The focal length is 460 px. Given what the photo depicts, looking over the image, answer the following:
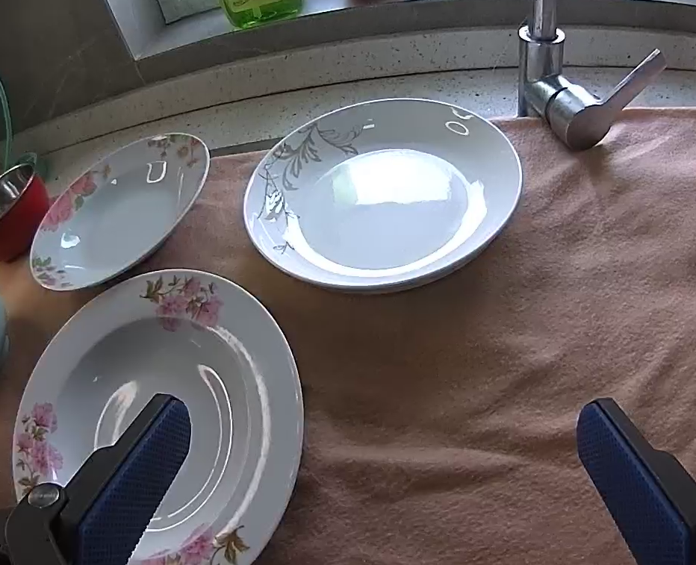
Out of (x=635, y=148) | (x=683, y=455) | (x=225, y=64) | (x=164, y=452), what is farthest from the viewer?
(x=225, y=64)

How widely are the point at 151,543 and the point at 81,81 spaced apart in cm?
56.6

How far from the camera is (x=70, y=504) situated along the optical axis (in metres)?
0.070

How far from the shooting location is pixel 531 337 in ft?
0.755

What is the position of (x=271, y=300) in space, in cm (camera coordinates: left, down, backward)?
(4.7, 1.1, -27.8)

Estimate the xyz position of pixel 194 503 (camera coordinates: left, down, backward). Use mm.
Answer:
(79, 112, -206)

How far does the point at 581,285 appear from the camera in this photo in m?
0.241

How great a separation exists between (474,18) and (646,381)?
1.305 ft

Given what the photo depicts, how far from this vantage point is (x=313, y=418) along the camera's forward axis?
23.0cm

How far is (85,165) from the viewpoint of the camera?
0.522 metres

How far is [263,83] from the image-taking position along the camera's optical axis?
49.2 centimetres

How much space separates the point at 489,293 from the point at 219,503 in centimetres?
18.3

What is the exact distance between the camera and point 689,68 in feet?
1.281

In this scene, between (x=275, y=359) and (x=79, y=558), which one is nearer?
(x=79, y=558)

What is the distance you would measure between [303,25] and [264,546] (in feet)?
1.564

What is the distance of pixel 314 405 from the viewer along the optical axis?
0.234 m

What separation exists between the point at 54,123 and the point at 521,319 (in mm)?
653

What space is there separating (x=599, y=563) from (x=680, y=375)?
0.108 metres

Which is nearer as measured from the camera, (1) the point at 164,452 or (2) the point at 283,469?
(1) the point at 164,452

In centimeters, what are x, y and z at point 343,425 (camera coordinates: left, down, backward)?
(0.3, 7.2, -22.6)

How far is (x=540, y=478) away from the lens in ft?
0.620

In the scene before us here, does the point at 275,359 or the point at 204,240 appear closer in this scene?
the point at 275,359

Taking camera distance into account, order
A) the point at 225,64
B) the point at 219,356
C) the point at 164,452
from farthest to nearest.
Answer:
the point at 225,64 → the point at 219,356 → the point at 164,452
